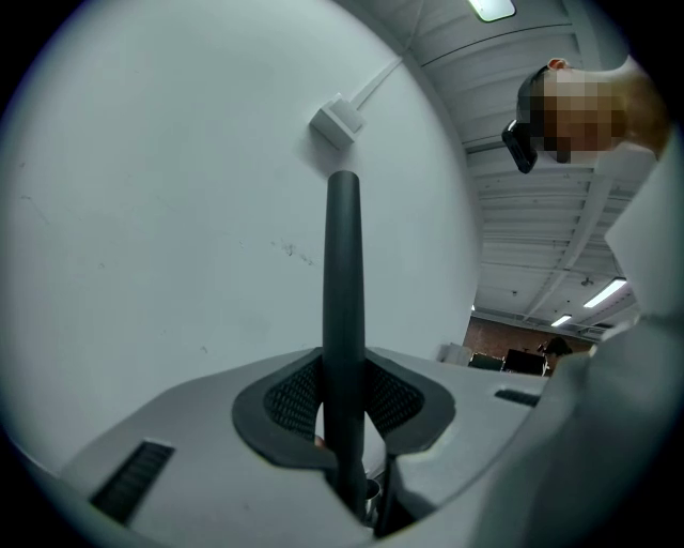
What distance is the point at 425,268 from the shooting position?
0.559 metres

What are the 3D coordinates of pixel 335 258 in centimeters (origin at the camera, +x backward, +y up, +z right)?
(-10.2, 0.9, -0.4)

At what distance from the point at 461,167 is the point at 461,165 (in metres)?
0.021

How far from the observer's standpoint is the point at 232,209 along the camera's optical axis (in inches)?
7.38

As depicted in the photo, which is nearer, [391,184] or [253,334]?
[253,334]

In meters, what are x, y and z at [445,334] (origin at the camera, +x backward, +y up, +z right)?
(-0.870, -0.387, 0.643)

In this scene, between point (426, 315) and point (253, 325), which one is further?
point (426, 315)

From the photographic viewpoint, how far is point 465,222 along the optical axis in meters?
0.962

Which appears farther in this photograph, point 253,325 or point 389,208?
point 389,208

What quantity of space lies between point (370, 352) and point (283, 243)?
0.202 m

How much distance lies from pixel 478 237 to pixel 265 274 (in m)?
2.020

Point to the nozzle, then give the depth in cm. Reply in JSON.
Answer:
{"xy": [343, 311], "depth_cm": 9.9}

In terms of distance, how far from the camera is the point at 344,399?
3.36 inches

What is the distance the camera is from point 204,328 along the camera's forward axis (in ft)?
0.577

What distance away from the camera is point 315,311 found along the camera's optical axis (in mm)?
287

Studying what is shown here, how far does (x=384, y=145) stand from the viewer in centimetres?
35.9

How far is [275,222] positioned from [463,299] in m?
1.418

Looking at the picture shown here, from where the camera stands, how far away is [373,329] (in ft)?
1.304
